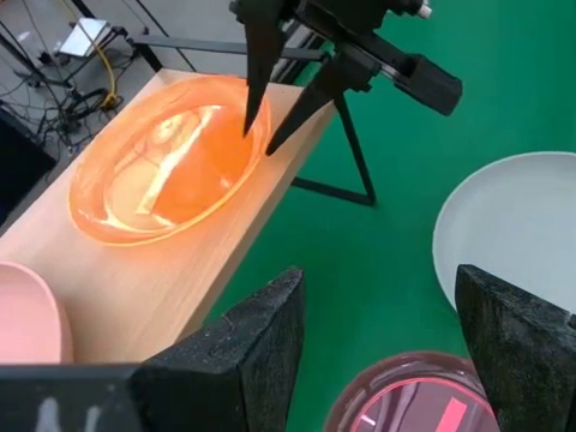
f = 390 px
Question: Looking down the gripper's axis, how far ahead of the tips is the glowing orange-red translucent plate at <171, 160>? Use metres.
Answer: 0.204 metres.

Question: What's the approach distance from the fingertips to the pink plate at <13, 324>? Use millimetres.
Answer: Still 110 millimetres.

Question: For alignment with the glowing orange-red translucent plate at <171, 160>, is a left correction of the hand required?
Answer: yes

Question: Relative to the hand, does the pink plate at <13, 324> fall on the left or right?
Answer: Left.

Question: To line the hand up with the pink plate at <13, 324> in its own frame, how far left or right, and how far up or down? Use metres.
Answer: It's 0.222 metres left and 0.091 metres down.

